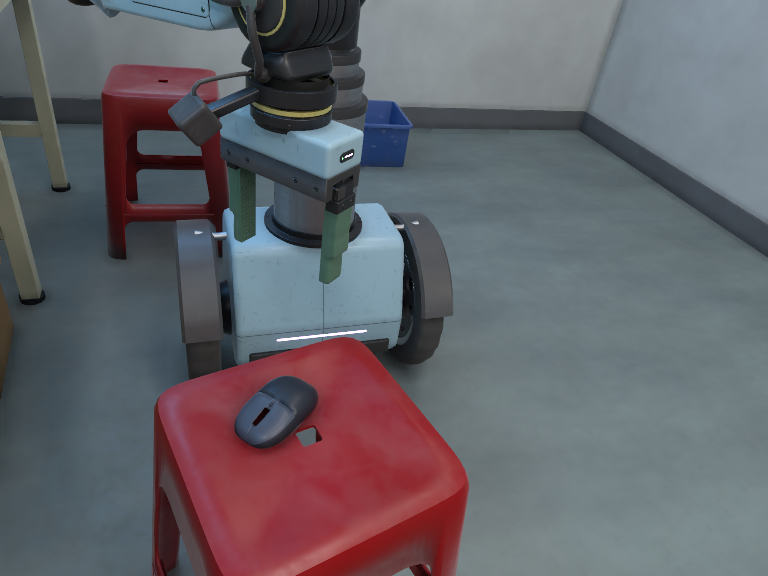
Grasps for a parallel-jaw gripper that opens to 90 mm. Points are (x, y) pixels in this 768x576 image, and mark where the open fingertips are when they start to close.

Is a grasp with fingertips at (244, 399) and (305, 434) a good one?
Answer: Yes

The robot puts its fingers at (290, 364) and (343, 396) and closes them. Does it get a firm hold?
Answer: No

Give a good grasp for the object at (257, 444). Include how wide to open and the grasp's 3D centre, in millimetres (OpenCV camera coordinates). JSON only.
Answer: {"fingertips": [[247, 398], [306, 431]], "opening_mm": 83, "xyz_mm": [-120, 141, 641]}

